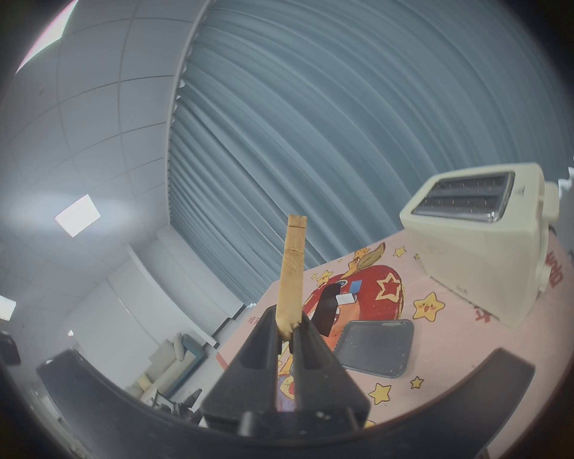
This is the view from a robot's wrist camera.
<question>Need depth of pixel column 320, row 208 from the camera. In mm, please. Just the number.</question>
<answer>1129</answer>
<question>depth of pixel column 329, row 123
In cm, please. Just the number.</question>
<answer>77.8</answer>
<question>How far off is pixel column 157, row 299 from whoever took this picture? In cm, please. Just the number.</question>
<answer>260.8</answer>
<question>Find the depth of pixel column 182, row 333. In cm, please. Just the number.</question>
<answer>256.3</answer>
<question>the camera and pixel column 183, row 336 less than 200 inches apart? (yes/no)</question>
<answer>Yes.</answer>
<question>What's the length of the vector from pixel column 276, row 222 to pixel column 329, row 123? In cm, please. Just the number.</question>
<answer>91.5</answer>
